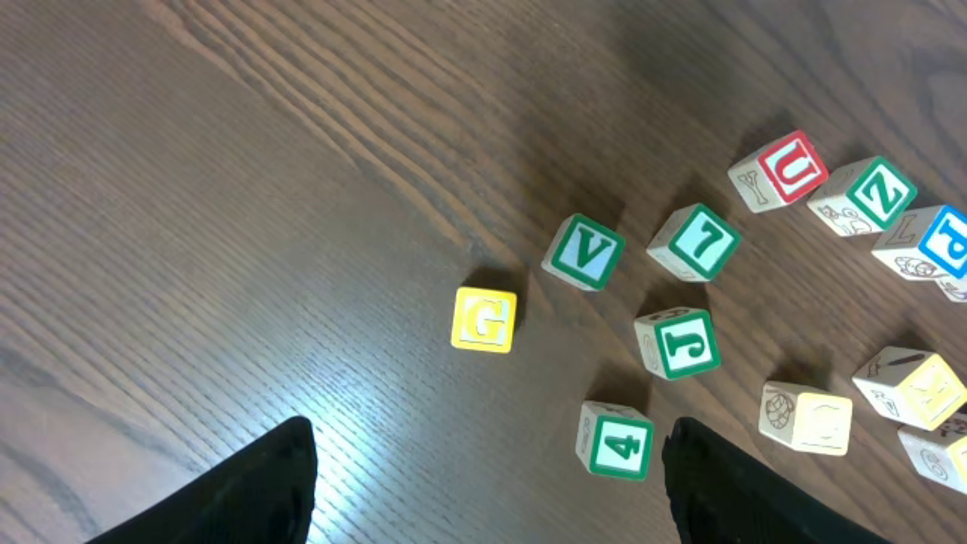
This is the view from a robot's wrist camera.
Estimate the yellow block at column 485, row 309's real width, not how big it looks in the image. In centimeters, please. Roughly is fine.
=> 3 centimeters.
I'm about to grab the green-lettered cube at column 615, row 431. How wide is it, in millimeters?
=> 38 millimeters.
